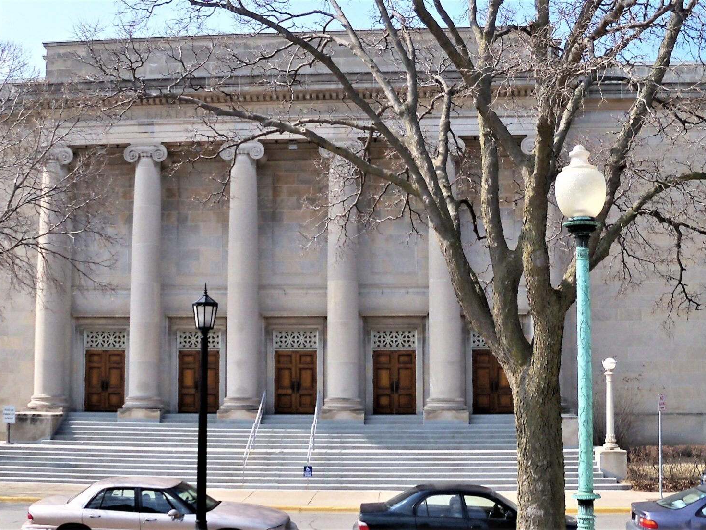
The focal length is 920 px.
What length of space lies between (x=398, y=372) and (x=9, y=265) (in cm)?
1508

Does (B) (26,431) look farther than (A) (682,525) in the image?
Yes

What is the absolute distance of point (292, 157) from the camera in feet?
105

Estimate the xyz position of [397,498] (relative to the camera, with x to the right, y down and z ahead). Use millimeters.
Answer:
(736, 3905, 15502)

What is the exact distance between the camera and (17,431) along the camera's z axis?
28750mm

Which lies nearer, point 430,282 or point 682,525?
point 682,525

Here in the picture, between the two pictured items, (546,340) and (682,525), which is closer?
(546,340)

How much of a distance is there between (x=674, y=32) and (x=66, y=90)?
1511cm

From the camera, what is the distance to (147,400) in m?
30.0

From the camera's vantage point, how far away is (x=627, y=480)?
25961 millimetres

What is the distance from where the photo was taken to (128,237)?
105ft

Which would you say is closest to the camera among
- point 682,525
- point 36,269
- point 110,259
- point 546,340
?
point 546,340

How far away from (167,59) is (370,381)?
12.9 m

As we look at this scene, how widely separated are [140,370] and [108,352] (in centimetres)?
273

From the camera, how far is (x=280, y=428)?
28.9 m

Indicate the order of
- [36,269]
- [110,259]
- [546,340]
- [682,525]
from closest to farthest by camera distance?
[546,340], [682,525], [36,269], [110,259]

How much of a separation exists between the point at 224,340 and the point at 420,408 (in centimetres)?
718

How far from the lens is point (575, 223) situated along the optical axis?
29.8 feet

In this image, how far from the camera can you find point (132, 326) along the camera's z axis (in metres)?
30.2

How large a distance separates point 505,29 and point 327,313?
59.2 ft

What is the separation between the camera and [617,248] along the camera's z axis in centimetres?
3076

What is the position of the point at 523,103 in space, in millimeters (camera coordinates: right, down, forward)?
(5514, -5231, 30259)

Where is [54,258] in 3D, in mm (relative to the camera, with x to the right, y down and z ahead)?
(-9945, -224, 30245)
